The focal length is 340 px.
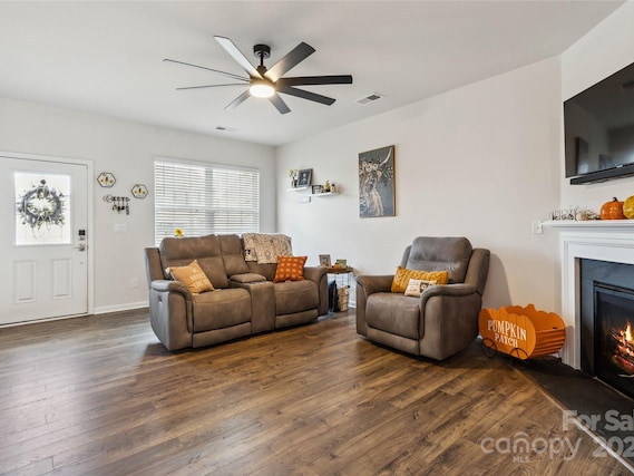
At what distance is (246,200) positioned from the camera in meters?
6.00

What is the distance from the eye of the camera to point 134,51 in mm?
2861

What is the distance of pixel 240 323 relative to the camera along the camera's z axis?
346 cm

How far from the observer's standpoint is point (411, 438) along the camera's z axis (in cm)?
184

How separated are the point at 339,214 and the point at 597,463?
151 inches

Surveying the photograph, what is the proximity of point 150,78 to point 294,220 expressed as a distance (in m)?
3.09

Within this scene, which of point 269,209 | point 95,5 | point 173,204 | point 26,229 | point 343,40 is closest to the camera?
point 95,5

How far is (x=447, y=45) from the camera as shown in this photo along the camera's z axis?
275 cm

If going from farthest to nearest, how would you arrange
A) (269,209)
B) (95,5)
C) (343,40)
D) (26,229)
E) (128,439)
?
(269,209) → (26,229) → (343,40) → (95,5) → (128,439)

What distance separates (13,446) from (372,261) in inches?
146

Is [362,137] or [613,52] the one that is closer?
[613,52]

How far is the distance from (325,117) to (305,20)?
2170 mm

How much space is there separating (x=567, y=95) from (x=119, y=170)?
16.8 ft

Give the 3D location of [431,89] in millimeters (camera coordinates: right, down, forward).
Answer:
(1227, -1584, 3668)

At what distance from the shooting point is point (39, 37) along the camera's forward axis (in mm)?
2651

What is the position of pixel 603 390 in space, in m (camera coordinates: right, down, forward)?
(1.93, 1.03, 2.29)

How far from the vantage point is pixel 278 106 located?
3.15 m

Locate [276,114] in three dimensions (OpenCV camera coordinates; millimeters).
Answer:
(-516, -1589, 4432)

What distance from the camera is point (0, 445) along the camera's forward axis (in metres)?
1.82

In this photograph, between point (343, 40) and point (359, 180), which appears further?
point (359, 180)

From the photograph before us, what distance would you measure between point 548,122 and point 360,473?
3062mm

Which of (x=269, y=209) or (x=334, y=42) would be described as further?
(x=269, y=209)

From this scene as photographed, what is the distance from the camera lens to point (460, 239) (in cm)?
338
